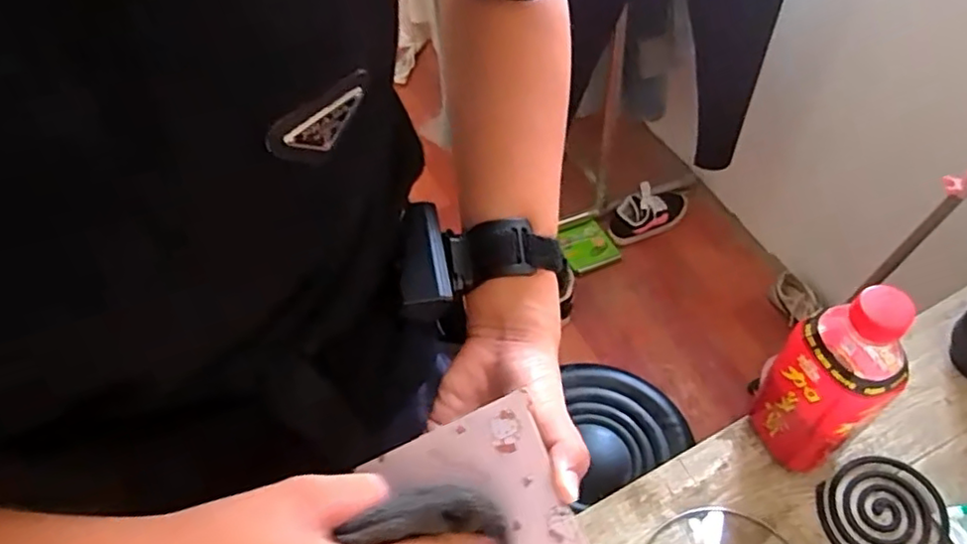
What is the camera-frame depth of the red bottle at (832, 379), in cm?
54.0
